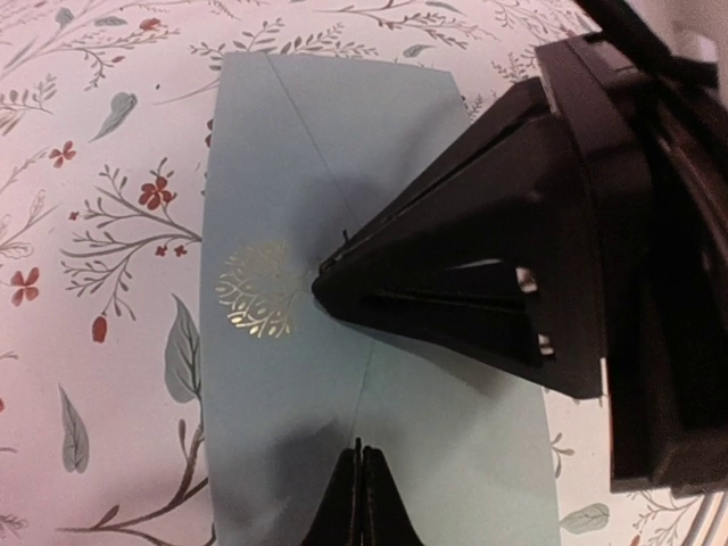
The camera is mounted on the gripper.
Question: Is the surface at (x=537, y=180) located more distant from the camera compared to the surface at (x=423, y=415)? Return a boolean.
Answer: false

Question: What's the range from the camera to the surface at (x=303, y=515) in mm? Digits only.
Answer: 94

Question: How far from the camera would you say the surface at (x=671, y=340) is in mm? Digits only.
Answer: 41

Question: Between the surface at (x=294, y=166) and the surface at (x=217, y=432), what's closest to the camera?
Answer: surface at (x=217, y=432)

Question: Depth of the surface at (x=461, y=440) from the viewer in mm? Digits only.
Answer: 110

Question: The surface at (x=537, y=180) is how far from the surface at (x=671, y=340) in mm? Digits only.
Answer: 30

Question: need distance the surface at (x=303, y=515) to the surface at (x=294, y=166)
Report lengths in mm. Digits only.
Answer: 115

